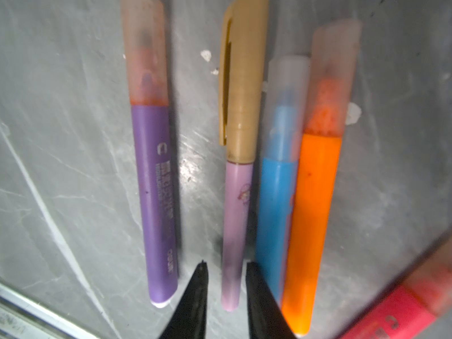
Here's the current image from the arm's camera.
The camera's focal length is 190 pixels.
The orange pen: left or right of the hand?
=> right
What's the range from the camera to the translucent cap seen at 449,274?
=> 0.086 metres
Tell me whether the translucent cap seen at 449,274 is left or right of the end effector.
=> right
In the wrist-mounted camera's frame, is an up or a down shift needed to point at the orange pen?
=> up
